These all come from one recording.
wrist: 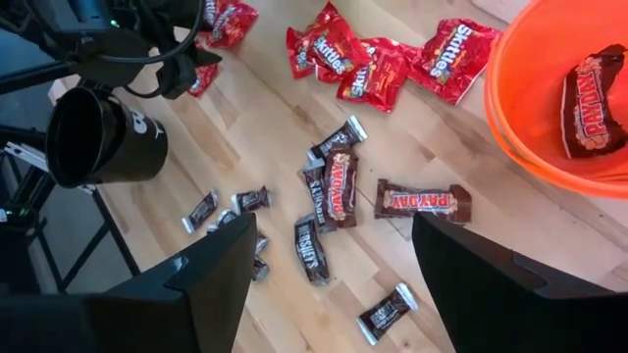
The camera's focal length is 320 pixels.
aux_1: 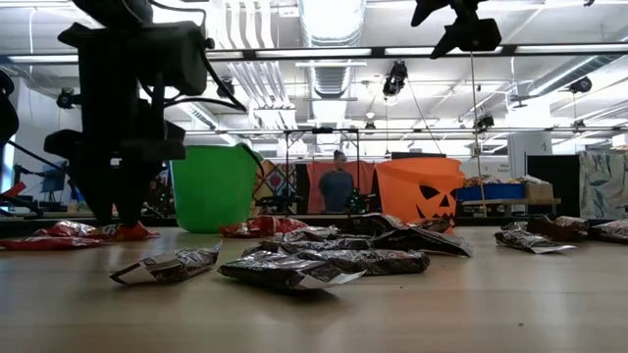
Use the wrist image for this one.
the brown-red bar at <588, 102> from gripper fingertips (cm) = 27.3
